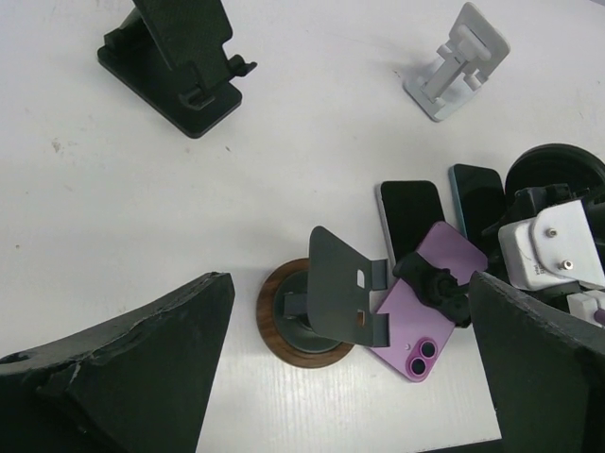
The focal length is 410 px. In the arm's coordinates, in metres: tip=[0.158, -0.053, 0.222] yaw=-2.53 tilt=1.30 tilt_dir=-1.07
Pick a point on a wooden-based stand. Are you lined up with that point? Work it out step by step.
Wooden-based stand: pixel (278, 330)
Spot straight below the gripper: (253, 349)
Error right in the picture ≈ 0.017 m
Error up in the picture ≈ 0.015 m
Picture right, in the arm's axes = (cos(yaw), sin(yaw)) = (cos(-2.53), sin(-2.53)) = (-0.819, -0.574)
Picture up, in the arm's axes = (-sin(yaw), cos(yaw)) = (0.574, -0.819)
Move = error right × picture right + error up × picture up = 0.017 × (-0.819, -0.574) + 0.015 × (0.574, -0.819) = (-0.005, -0.022) m
Target = tip + move = (0.158, -0.053) + (-0.005, -0.022) = (0.153, -0.075) m
Length of the move = √((-0.005)² + (-0.022)²) = 0.023 m
Lined up (within 0.02 m)? 0.023 ≥ 0.02, so no
